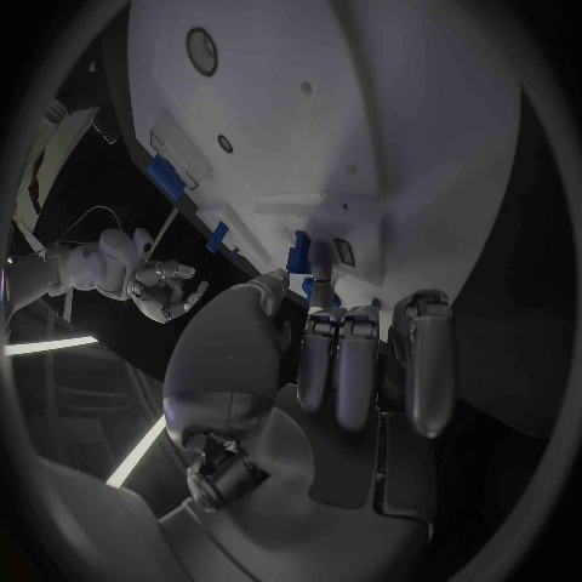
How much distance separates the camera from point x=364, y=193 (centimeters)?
Approximately 6.3 centimeters
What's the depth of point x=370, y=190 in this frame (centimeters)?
Approximately 6.0 centimeters
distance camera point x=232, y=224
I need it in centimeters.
Approximately 20.0 centimeters
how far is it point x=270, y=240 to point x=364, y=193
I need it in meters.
Approximately 0.143 meters
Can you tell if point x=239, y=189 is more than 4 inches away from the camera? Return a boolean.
True
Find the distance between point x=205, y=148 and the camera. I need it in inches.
Approximately 4.4 inches
